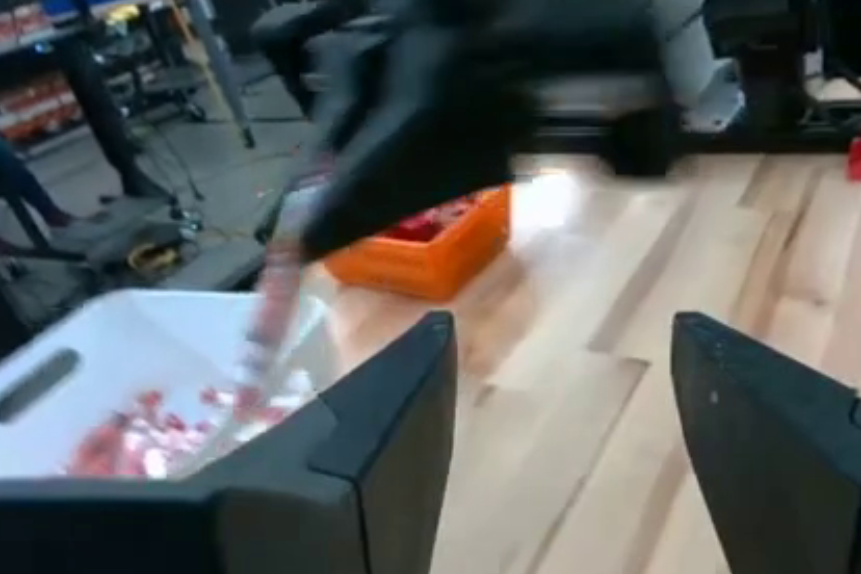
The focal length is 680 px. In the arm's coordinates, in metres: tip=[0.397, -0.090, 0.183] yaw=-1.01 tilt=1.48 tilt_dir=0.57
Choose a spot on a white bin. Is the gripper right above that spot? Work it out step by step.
White bin: pixel (86, 387)
Where the gripper would land: below the image
Error right in the image ≈ -0.310 m
Error up in the image ≈ 0.251 m
Image right, in the arm's axes = (cos(yaw), sin(yaw)) = (cos(-1.01), sin(-1.01)) = (0.532, -0.847)
Image up, in the arm's axes = (-sin(yaw), cos(yaw)) = (0.847, 0.532)
Move = error right * image right + error up * image up = -0.310 * (0.532, -0.847) + 0.251 * (0.847, 0.532) = (0.048, 0.396) m
New position = tip + move = (0.397, -0.090) + (0.048, 0.396) = (0.445, 0.306) m
Length of the move = sqrt(0.048^2 + 0.396^2) = 0.399 m
Lined up (within 0.02 m)? 0.399 >= 0.02, so no
